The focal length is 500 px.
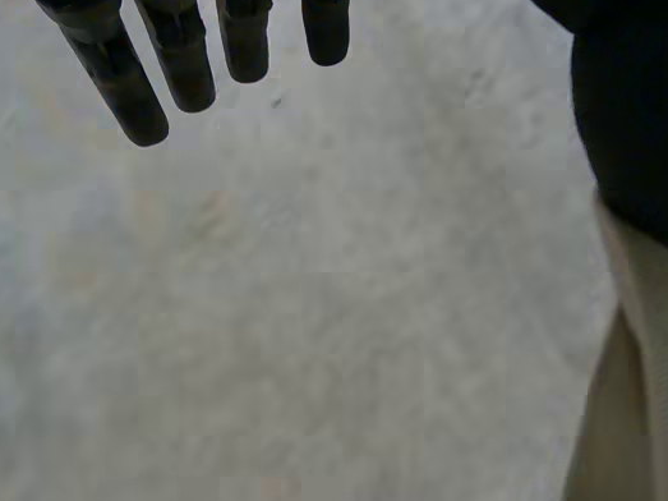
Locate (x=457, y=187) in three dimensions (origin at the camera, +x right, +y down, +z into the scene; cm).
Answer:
(13.0, -6.6, 52.5)

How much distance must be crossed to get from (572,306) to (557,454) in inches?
5.89

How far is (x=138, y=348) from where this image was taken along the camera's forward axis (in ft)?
1.61

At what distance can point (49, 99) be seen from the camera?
52.5 centimetres

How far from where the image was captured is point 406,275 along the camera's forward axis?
1.671ft

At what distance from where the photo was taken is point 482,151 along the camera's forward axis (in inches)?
20.92

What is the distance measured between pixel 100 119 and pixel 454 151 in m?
0.37

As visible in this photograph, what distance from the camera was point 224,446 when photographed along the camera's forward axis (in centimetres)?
48.0

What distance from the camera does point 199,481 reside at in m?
0.47

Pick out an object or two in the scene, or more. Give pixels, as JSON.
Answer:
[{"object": "tan cloth", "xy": [662, 431]}]

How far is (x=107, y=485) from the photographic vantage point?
1.550ft

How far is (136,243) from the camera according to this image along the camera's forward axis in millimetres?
503

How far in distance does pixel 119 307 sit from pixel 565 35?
559 mm

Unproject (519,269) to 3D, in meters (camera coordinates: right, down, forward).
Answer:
(0.192, 0.019, 0.515)

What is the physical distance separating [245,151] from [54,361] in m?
0.28
